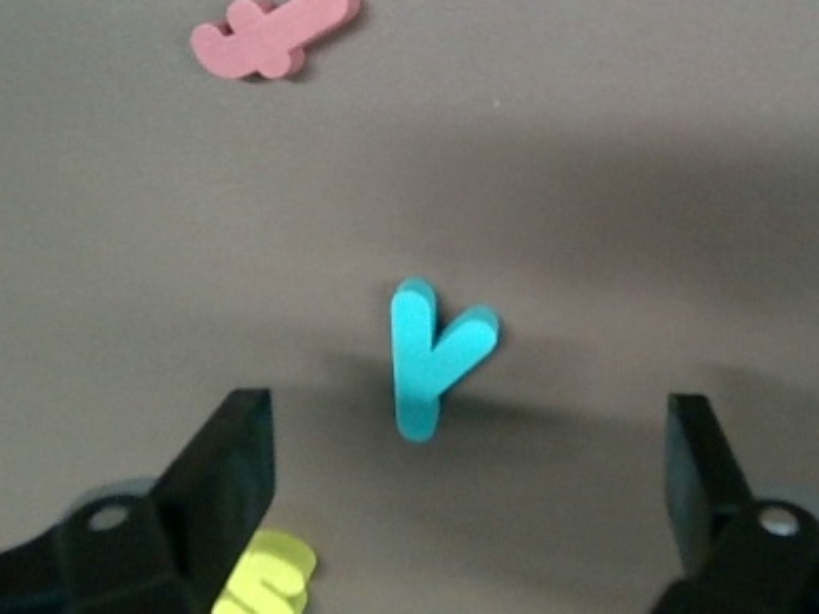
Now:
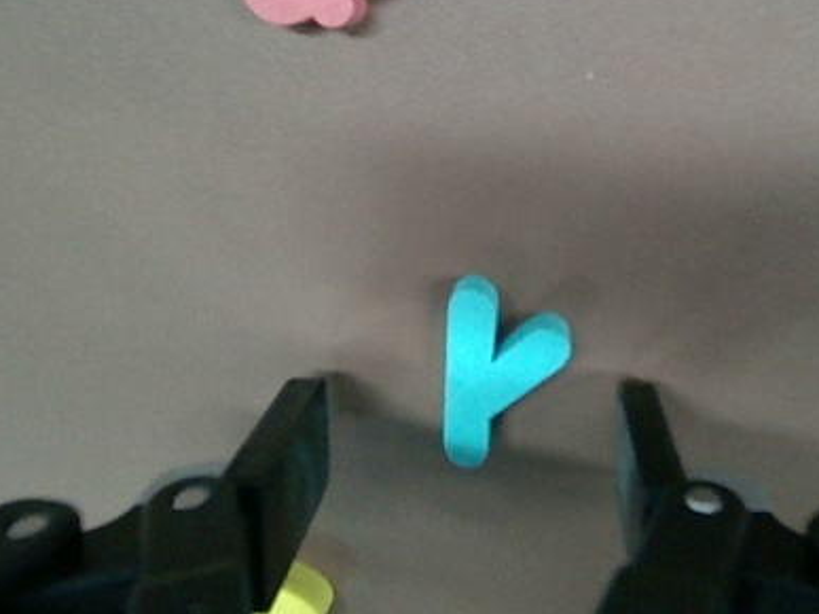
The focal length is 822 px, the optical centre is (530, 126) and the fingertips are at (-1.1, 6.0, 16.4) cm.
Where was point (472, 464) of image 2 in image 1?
[424, 437]
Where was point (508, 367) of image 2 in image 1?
[447, 354]
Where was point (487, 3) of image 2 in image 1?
[406, 47]
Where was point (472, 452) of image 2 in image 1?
[423, 426]
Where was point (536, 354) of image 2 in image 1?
[470, 341]
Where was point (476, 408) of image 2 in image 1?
[422, 389]
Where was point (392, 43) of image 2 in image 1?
[328, 86]
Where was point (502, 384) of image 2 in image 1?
[443, 368]
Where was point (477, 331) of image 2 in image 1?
[416, 327]
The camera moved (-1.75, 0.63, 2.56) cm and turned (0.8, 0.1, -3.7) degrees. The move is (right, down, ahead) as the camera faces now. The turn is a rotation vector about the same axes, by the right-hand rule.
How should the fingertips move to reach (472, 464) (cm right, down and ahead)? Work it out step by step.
Same point in image 1: (424, 437)
Lens distortion: small
Corrected for the turn = (424, 437) rotated by (-0.8, -0.1, 3.7) degrees = (402, 443)
Shift in x = 402 − 472 = -70 px
Pixels from centre = 402 − 530 = -128 px
Depth = (focal length × move right − pixels from centre × move ahead) / shift = (822 × (-1.75) − (-128) × 2.56) / (-70) = (-1438.5 − (-327.68)) / (-70) = -1110.82 / (-70) = 15.9 cm
Right of the camera = (x − centre x) × depth / focal length = (472 − 530) × 15.9 / 822 = -1.1 cm
Down from the camera = (y − centre y) × depth / focal length = (464 − 126) × 15.9 / 822 = 6.5 cm
Offset = (right, down, depth) − fingertips = (-1.1, 6.5, 15.9) − (-1.1, 6.0, 16.4) = (0.0, 0.5, -0.5) cm
Would the fingertips close on that exact spot? yes
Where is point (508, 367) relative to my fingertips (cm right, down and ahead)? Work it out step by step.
Same point in image 1: (447, 354)
Lens distortion: small
Corrected for the turn = (447, 354) rotated by (-0.8, -0.1, 3.7) degrees = (430, 361)
Shift in x = 430 − 508 = -78 px
Pixels from centre = 430 − 530 = -100 px
Depth = (focal length × move right − pixels from centre × move ahead) / shift = (822 × (-1.75) − (-100) × 2.56) / (-78) = (-1438.5 − (-256)) / (-78) = -1182.5 / (-78) = 15.2 cm
Right of the camera = (x − centre x) × depth / focal length = (508 − 530) × 15.2 / 822 = -0.4 cm
Down from the camera = (y − centre y) × depth / focal length = (367 − 126) × 15.2 / 822 = 4.5 cm
Offset = (right, down, depth) − fingertips = (-0.4, 4.5, 15.2) − (-1.1, 6.0, 16.4) = (0.7, -1.5, -1.2) cm
Would the fingertips close on that exact spot? maybe
